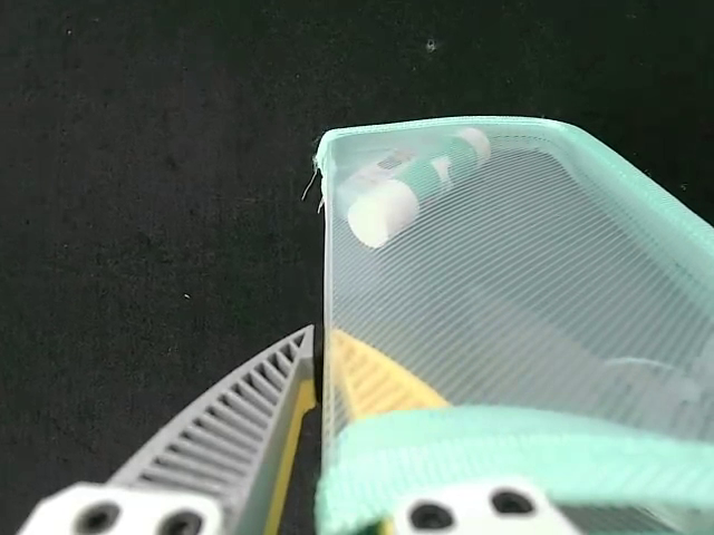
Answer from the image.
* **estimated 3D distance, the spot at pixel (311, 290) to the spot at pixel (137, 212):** 10 centimetres
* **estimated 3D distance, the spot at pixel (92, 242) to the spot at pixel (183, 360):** 7 centimetres
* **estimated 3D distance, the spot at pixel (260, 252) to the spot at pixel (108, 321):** 8 centimetres
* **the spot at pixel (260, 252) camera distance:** 25 centimetres
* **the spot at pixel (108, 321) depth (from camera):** 25 centimetres
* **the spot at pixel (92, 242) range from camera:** 25 centimetres
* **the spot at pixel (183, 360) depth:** 24 centimetres
